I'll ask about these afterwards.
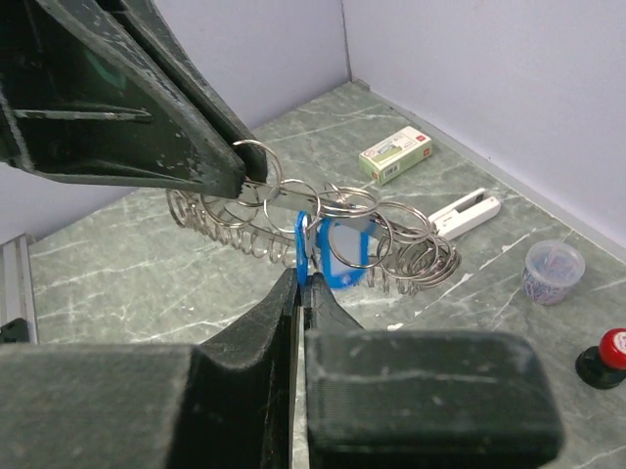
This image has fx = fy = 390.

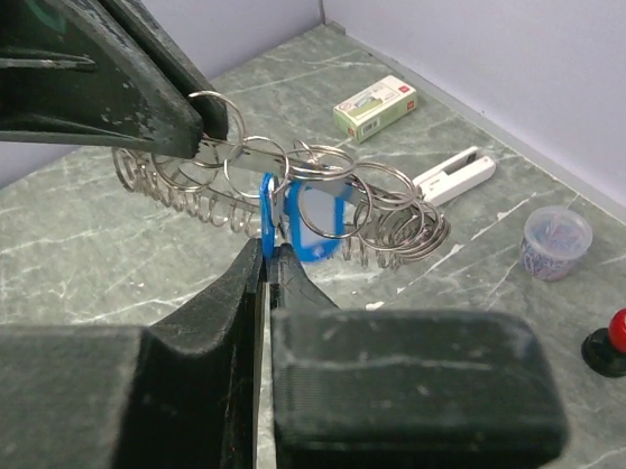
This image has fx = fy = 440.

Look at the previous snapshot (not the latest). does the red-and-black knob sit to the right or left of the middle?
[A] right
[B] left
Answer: [A]
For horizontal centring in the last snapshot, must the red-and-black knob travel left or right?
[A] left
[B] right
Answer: [A]
